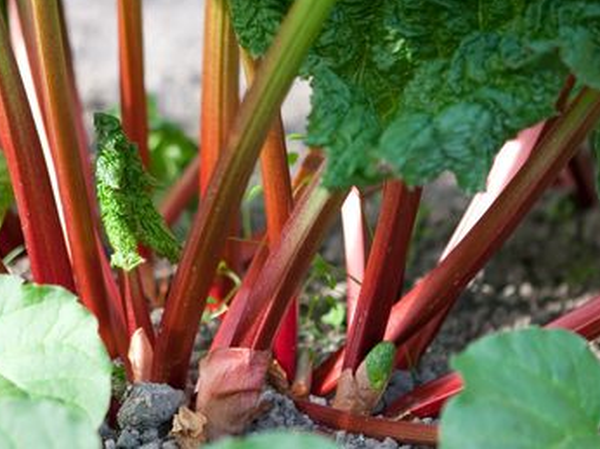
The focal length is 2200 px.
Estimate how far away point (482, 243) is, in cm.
139.1
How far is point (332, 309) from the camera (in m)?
1.612
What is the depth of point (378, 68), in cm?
129.5
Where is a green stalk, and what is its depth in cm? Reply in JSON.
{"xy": [250, 149], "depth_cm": 126.8}
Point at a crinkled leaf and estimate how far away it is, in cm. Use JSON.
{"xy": [450, 58], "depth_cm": 127.5}
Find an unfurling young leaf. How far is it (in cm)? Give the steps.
Pixel: (127, 198)
Edge pixels: (101, 113), (143, 260)
Size in the image = √((143 - 101)² + (260 - 113)²) = 153 px
Actual size ≈ 9.2 cm
Distance = focal length · actual size / size in the image = 2200 · 9.2 / 153 = 132.3 cm
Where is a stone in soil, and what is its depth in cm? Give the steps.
Pixel: (150, 406)
Edge pixels: (118, 418), (186, 396)
Size in the image = √((186 - 118)² + (418 - 396)²) = 71 px
Actual size ≈ 4.3 cm
Distance = focal length · actual size / size in the image = 2200 · 4.3 / 71 = 133.2 cm
